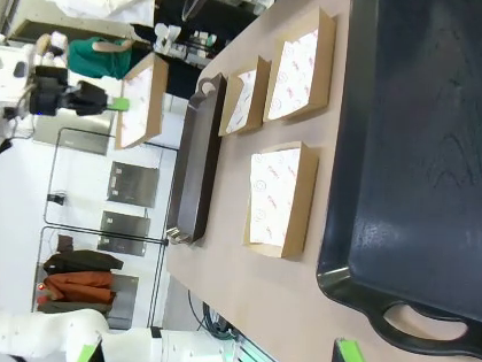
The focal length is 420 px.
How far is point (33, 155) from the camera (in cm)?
382.8
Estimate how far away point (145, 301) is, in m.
4.215
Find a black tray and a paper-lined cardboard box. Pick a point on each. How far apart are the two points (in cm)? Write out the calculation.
Black tray: pixel (451, 224), depth ~ 28.5 cm
Paper-lined cardboard box: pixel (282, 176), depth ~ 54.6 cm
Offset across the image ~ 11.3 cm
Depth offset = 54.6 - 28.5 = 26.1 cm
Total distance = sqrt(offset across the image**2 + depth offset**2) = sqrt(11.3**2 + 26.1**2) = 28.4 cm
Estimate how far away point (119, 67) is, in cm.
263.3
